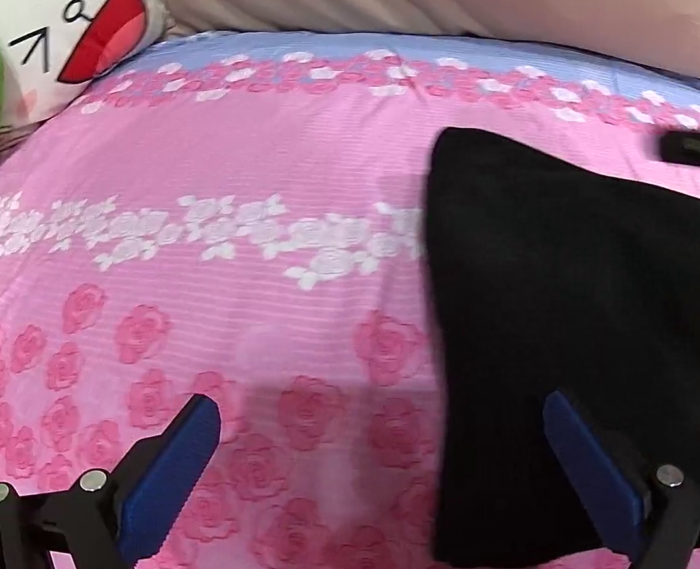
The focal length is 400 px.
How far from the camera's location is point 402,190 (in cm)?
26.9

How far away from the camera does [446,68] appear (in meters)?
0.414

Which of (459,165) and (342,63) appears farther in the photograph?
(342,63)

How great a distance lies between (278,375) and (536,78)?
449mm

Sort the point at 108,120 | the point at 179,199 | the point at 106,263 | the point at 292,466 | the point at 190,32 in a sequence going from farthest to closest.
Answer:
the point at 190,32, the point at 108,120, the point at 179,199, the point at 106,263, the point at 292,466

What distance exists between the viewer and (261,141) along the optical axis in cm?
32.0

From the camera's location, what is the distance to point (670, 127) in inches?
13.68

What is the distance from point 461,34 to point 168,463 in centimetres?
58.9

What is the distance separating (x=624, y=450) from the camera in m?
0.073

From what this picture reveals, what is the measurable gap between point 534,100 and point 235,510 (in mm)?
439

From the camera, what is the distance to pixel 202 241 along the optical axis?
0.247 metres

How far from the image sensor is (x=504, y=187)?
22.2 cm

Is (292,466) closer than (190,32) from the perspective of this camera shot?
Yes

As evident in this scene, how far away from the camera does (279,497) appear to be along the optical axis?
0.492 ft

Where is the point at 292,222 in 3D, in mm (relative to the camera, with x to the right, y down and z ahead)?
(-37, -39, 254)

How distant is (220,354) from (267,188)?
13.2cm

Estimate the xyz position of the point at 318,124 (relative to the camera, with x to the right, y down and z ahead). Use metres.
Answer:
(-0.029, -0.140, 0.333)

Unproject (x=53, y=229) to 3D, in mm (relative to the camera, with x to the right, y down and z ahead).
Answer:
(-249, -44, 267)

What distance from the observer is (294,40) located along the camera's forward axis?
0.493 metres

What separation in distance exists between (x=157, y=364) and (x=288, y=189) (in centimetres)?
14.9

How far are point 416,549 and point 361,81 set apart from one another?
0.410 m

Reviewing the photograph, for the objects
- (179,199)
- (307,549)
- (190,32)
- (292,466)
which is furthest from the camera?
(190,32)

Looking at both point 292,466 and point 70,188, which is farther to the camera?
point 70,188
